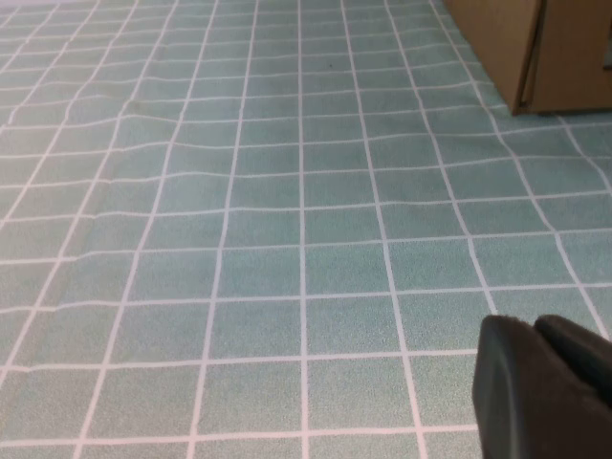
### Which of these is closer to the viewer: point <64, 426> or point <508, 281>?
point <64, 426>

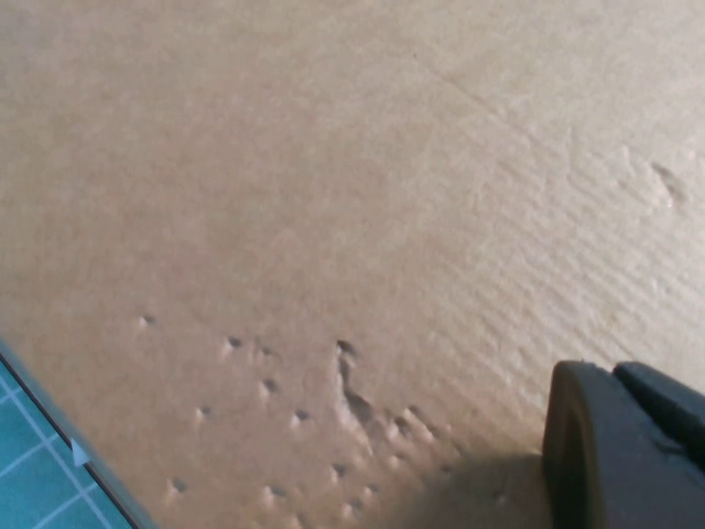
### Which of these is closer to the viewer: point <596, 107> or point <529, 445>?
point <529, 445>

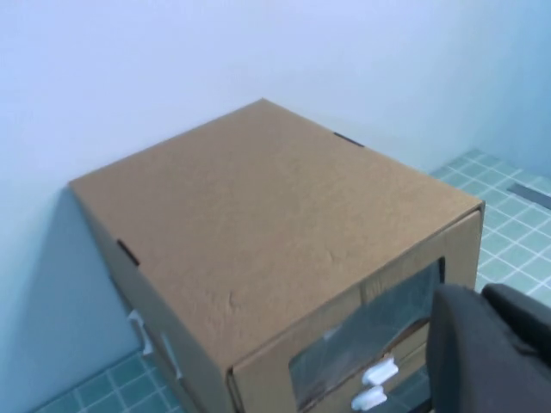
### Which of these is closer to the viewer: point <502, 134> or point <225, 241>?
point <225, 241>

